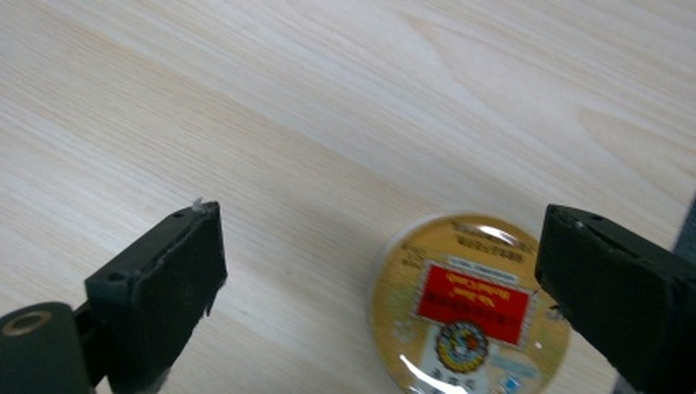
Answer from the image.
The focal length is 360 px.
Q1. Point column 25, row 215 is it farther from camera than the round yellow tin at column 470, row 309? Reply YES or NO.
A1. YES

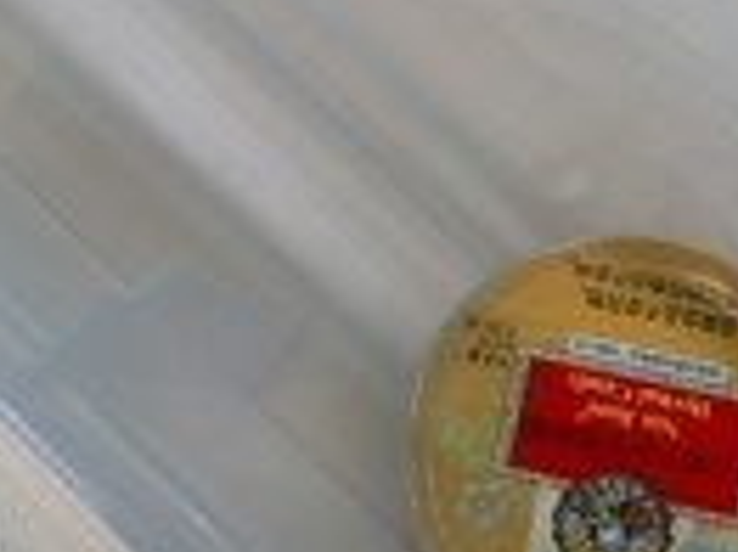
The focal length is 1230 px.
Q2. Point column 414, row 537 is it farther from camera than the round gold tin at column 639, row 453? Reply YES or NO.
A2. YES

